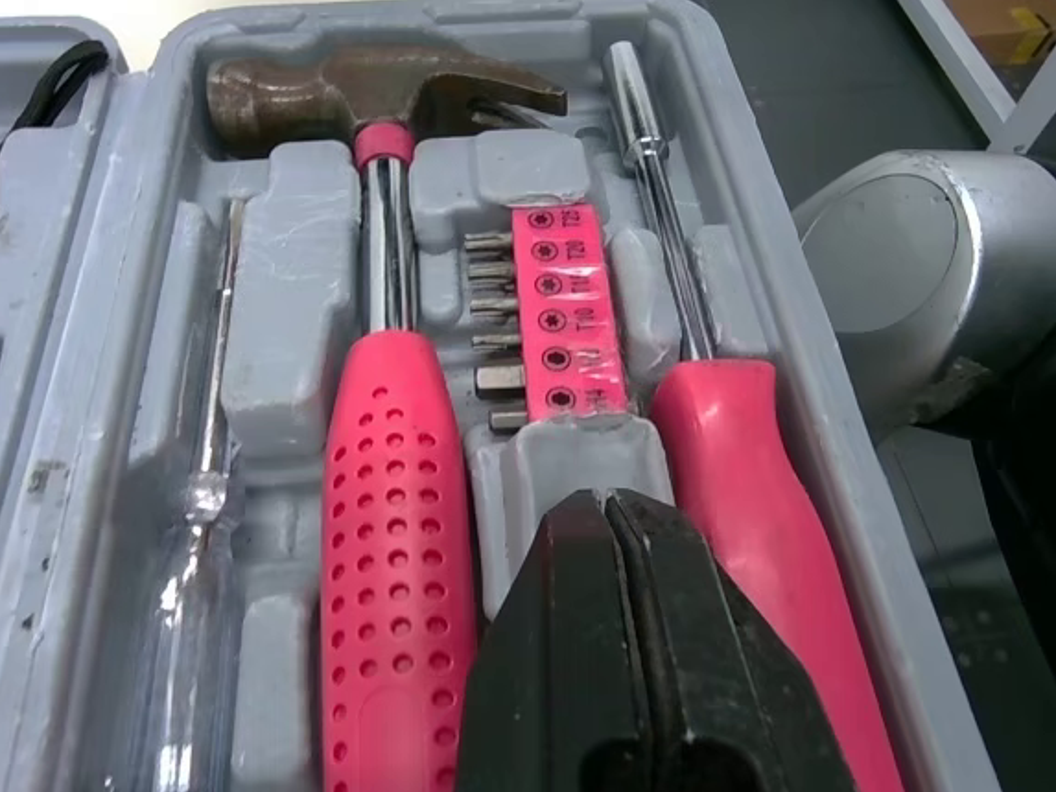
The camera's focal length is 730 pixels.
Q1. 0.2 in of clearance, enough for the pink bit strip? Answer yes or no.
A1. No

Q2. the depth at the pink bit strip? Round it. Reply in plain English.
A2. It's roughly 5 in from the lens.

